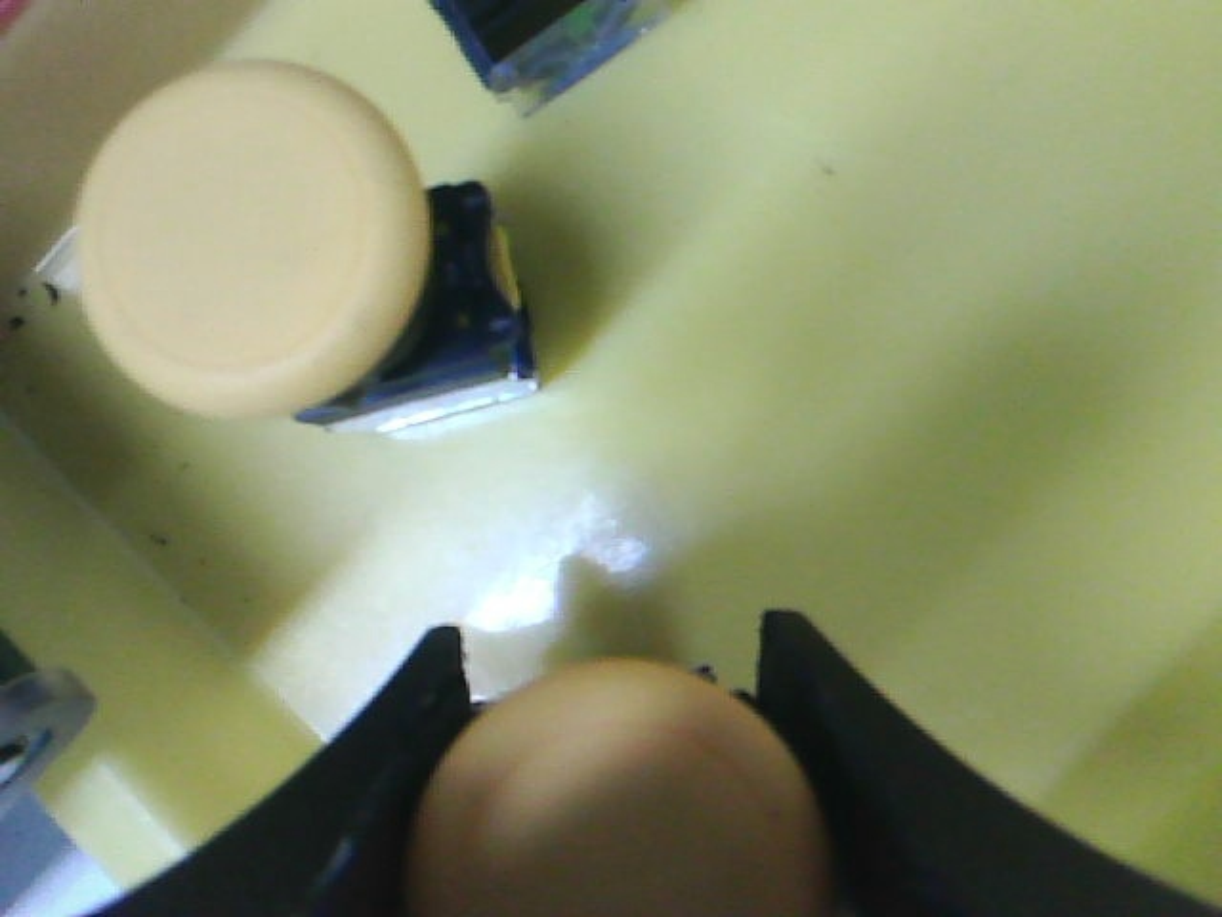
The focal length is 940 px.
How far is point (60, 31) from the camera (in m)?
0.163
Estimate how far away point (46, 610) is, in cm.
15.9
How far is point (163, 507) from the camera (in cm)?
18.3
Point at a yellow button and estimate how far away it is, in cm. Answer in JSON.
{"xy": [252, 218], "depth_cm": 10.1}
